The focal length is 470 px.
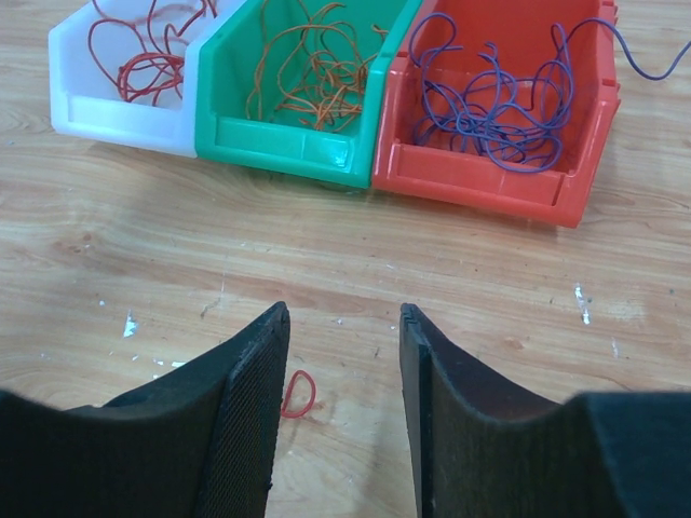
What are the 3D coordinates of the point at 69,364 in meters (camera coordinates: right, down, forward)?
(-0.151, 0.058, 0.259)

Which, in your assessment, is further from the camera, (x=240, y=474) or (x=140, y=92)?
(x=140, y=92)

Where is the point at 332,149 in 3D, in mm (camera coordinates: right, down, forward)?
(-8, -66, 280)

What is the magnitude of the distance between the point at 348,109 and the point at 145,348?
0.717ft

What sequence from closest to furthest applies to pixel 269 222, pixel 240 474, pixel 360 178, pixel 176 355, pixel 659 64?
1. pixel 240 474
2. pixel 176 355
3. pixel 360 178
4. pixel 269 222
5. pixel 659 64

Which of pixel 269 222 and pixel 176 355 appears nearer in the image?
pixel 176 355

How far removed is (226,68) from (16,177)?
0.19 metres

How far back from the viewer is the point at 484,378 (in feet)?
0.28

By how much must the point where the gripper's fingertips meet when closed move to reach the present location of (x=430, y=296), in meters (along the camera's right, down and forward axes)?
(0.048, 0.002, 0.112)

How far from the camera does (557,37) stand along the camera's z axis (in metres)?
0.32

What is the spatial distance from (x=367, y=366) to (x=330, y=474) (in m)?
0.05

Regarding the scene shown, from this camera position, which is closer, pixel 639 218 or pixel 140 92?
pixel 639 218

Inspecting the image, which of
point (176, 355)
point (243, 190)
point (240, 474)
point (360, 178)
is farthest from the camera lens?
point (243, 190)

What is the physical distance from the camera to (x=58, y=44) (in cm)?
32.4

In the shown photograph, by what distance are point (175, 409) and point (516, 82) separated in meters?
0.37

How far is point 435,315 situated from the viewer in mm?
254

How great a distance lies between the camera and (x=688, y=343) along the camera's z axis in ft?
0.75

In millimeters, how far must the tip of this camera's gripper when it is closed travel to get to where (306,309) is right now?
118

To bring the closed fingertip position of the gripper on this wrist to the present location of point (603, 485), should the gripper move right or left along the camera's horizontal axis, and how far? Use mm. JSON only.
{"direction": "right", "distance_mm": 17}

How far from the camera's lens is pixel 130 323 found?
0.27 m

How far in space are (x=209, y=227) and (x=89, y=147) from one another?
14.7 cm

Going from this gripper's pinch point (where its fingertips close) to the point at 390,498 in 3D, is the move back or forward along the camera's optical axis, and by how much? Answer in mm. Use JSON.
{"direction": "forward", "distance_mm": 53}

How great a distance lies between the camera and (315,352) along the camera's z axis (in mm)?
248

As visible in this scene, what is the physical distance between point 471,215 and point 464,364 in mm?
212

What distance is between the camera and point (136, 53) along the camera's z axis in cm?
38.6

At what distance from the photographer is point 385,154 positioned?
268 millimetres

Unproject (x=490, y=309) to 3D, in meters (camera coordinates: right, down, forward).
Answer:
(0.080, 0.028, 0.253)
